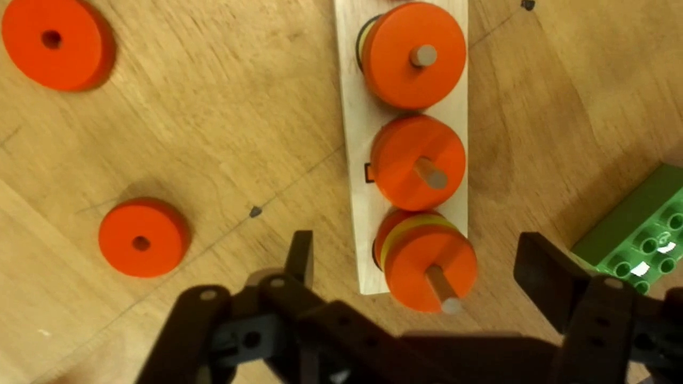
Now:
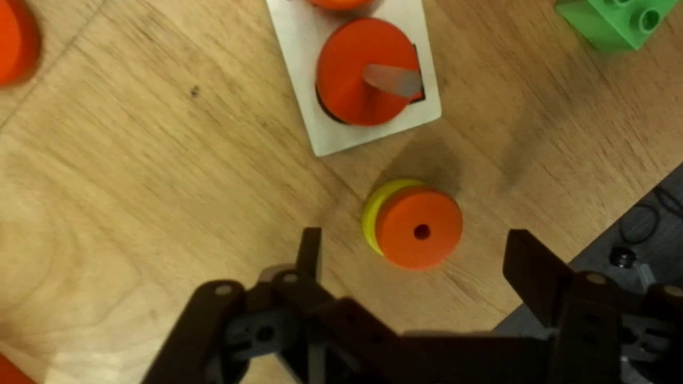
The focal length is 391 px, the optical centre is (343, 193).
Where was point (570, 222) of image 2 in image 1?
out of view
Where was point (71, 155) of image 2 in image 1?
hidden
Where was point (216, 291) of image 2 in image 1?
on the gripper
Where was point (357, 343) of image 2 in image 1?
on the gripper
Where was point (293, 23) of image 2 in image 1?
[373, 261]
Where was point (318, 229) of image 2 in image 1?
on the gripper
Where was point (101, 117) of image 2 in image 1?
hidden
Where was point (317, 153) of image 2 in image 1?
hidden
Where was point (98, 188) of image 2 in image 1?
hidden
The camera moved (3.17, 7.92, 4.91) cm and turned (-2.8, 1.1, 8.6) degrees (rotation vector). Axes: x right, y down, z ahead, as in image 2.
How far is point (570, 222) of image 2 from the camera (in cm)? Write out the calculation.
In image 1: out of view, so can't triangulate
Depth ≈ 19.6 cm
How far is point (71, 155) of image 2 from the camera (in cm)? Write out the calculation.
In image 1: hidden, so can't triangulate
Depth ≈ 14.9 cm
